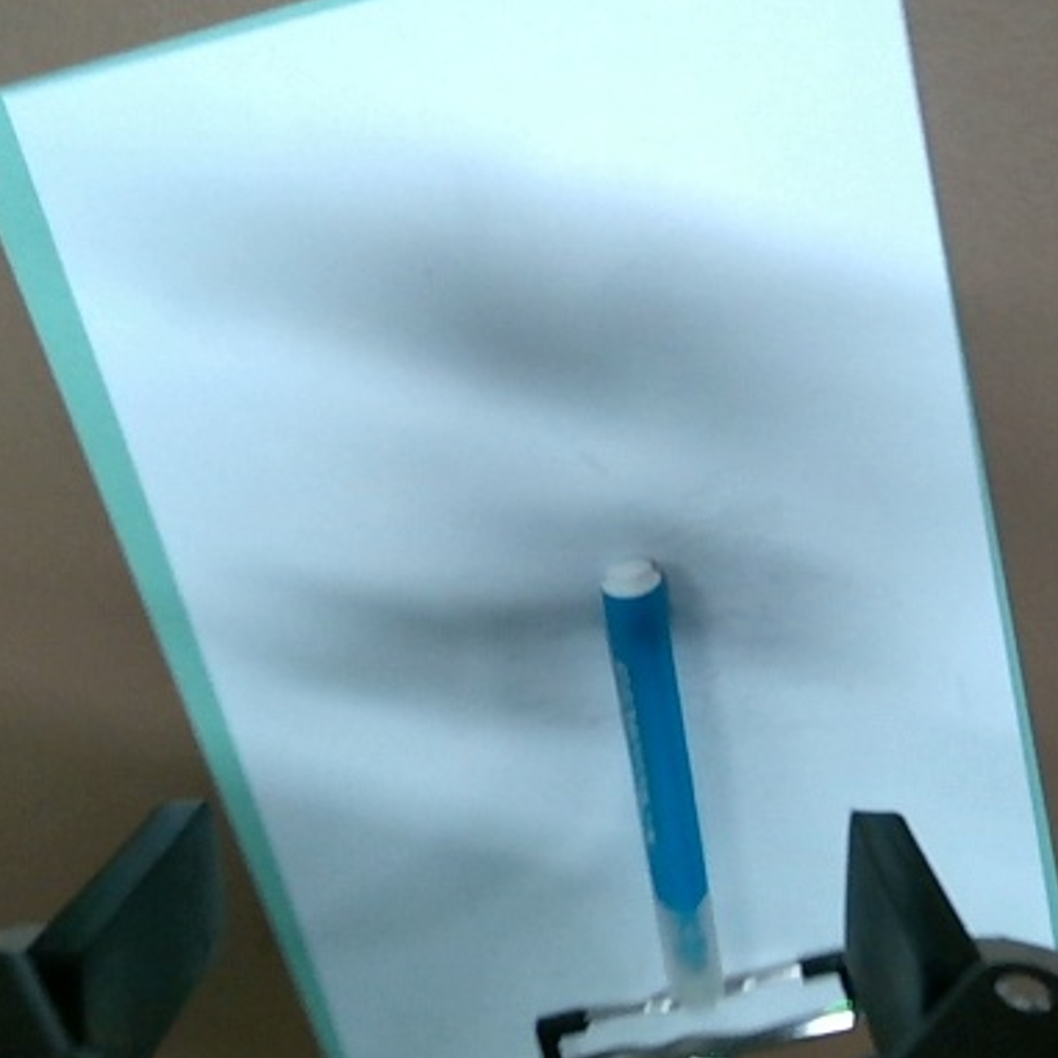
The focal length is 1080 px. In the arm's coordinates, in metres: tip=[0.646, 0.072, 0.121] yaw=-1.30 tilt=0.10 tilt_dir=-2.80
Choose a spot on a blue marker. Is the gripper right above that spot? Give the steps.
Blue marker: pixel (656, 776)
Going straight down, the gripper lands at: (562, 574)
Offset right in the picture ~ 0.025 m
Offset up in the picture ~ -0.054 m
Picture right, in the arm's axes = (cos(yaw), sin(yaw)) = (cos(-1.30), sin(-1.30)) = (0.267, -0.964)
Picture up, in the arm's axes = (-sin(yaw), cos(yaw)) = (0.964, 0.267)
Move = offset right * picture right + offset up * picture up = 0.025 * (0.267, -0.964) + (-0.054) * (0.964, 0.267) = (-0.045, -0.039) m
Target = tip + move = (0.646, 0.072) + (-0.045, -0.039) = (0.601, 0.033) m
Length of the move = sqrt((-0.045)**2 + (-0.039)**2) = 0.060 m
Lined up (within 0.02 m)? 0.060 >= 0.02, so no
